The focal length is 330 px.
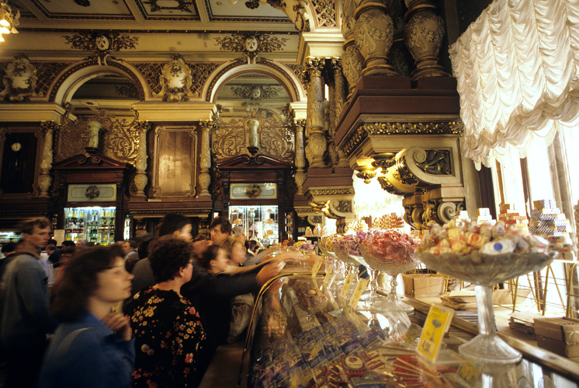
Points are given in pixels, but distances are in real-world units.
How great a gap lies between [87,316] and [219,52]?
10.9 m

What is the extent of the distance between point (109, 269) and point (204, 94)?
9.97 meters

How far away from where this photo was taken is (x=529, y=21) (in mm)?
2098

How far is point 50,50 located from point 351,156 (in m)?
11.7

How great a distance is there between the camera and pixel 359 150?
2680 millimetres

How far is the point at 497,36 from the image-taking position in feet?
7.52

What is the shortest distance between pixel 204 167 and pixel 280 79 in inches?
154

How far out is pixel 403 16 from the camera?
297 cm

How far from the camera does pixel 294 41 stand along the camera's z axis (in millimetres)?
11047

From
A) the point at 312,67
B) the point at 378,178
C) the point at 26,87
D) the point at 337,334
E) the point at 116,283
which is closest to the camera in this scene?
the point at 337,334

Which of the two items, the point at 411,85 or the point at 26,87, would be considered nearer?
the point at 411,85

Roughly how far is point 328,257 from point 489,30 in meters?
2.10

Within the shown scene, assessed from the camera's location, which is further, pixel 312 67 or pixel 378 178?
pixel 312 67

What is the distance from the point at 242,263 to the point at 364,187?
2875 millimetres

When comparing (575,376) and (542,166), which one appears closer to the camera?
(575,376)

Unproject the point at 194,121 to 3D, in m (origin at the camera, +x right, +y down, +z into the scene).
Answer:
(-2.96, -2.27, 10.29)

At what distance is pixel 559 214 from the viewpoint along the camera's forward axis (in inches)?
72.6

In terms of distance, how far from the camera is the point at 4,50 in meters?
10.3

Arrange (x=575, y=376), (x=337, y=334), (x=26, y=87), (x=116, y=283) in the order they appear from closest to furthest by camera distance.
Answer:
1. (x=575, y=376)
2. (x=337, y=334)
3. (x=116, y=283)
4. (x=26, y=87)

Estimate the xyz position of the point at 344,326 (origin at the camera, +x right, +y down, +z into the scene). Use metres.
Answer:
(0.21, 0.50, 1.24)

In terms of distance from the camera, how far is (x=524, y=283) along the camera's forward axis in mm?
2314

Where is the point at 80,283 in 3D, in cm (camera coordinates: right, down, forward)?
(-83, 35, 130)

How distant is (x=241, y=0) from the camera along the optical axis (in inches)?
388
